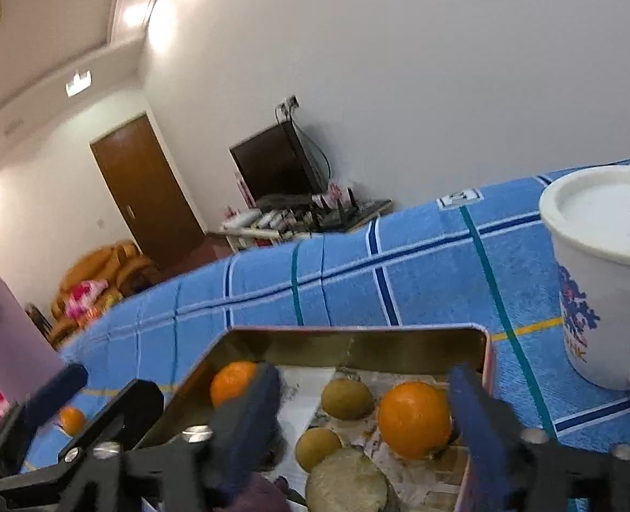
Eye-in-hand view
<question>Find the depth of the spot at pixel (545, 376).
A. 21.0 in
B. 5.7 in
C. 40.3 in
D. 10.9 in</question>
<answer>B.</answer>
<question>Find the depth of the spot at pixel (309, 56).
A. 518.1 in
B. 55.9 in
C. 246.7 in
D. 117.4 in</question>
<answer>B.</answer>
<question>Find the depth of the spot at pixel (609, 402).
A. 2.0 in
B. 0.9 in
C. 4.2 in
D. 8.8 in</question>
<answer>C.</answer>
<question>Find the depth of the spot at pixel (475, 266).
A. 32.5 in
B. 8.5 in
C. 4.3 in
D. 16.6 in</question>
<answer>B.</answer>
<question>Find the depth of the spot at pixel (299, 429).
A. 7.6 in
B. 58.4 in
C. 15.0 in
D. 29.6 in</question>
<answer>A.</answer>
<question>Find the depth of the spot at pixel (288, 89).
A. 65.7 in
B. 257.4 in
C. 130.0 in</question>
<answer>A.</answer>
